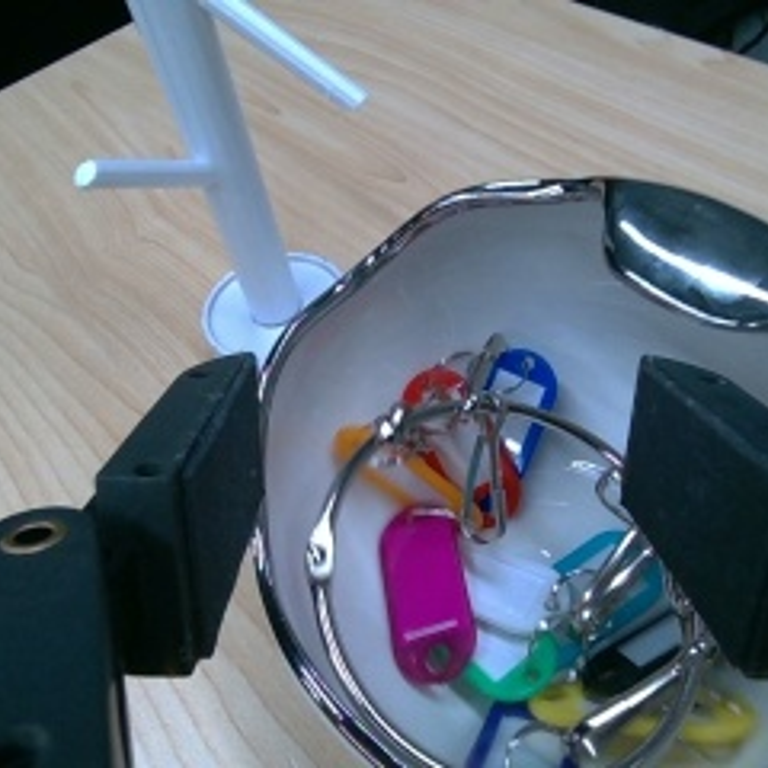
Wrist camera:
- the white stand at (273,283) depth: 25 centimeters.
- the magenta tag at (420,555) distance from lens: 18 centimeters.
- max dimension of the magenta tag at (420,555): 4 centimeters.
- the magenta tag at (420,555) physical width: 2 centimeters.
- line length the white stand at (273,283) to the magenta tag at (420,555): 12 centimeters.
